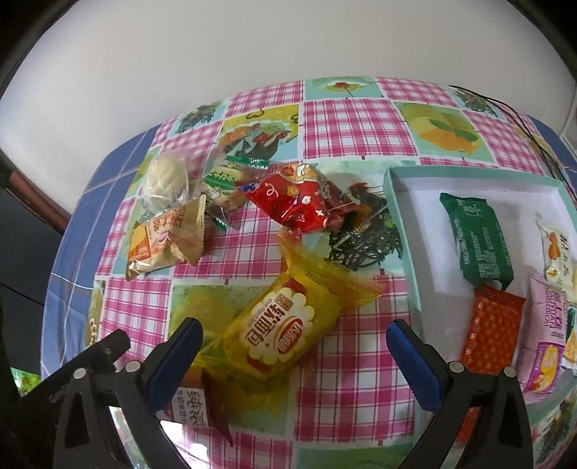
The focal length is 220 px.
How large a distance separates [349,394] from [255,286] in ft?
0.348

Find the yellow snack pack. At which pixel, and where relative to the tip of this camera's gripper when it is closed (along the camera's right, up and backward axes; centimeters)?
[284, 324], offset (-0.5, 0.1, 2.3)

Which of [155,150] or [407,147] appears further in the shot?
[155,150]

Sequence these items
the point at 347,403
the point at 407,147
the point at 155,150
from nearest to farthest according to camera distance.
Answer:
the point at 347,403 → the point at 407,147 → the point at 155,150

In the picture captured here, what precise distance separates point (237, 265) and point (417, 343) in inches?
5.68

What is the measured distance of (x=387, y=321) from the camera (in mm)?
139

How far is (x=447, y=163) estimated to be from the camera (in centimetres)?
17.6

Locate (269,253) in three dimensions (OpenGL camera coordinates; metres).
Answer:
(-0.019, 0.001, -0.180)

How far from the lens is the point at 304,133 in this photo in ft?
0.747

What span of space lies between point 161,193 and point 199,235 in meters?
0.083

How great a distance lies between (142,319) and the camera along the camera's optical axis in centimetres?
17.9

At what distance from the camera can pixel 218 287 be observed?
0.176m

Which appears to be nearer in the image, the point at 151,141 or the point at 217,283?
the point at 217,283

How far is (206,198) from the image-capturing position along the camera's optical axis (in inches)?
7.63

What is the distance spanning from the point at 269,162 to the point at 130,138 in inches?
18.53

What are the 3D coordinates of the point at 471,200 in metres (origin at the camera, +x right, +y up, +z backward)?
(0.143, 0.043, -0.131)

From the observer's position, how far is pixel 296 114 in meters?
0.246

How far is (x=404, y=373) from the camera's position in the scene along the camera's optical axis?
82 millimetres
